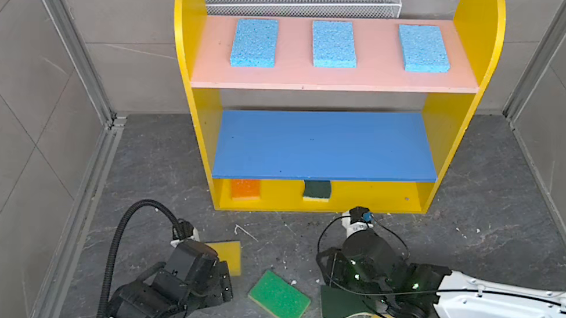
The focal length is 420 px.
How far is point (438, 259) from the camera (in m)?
0.944
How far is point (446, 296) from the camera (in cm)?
57.2
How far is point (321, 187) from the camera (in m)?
1.028
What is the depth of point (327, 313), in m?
0.854
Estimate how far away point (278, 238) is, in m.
0.979
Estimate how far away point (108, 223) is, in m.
1.011
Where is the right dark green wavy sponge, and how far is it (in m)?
(313, 188), 1.029 m
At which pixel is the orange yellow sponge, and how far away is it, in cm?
(242, 188), 104.3 cm
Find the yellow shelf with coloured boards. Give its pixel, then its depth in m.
(374, 109), 1.265 m
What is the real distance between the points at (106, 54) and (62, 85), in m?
0.132
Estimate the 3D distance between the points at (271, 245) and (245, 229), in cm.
7.4
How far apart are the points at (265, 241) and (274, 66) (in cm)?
43.2
